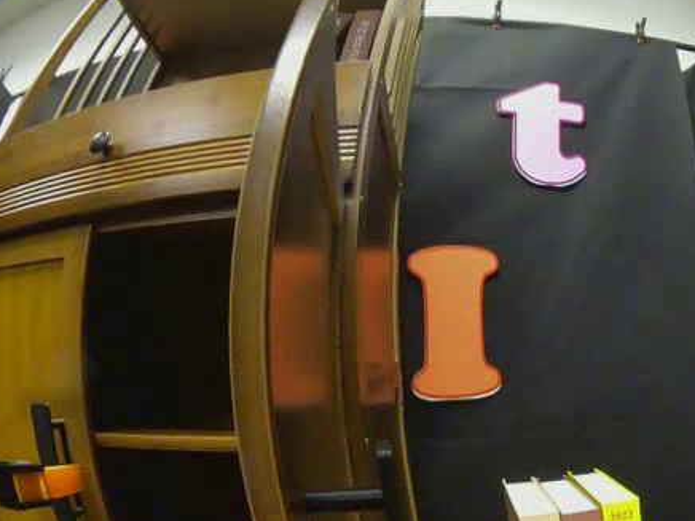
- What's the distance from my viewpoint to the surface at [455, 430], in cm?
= 92.8
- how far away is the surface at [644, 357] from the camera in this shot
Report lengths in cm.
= 86.9
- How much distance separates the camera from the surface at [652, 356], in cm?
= 86.5
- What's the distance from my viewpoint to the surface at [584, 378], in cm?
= 89.1
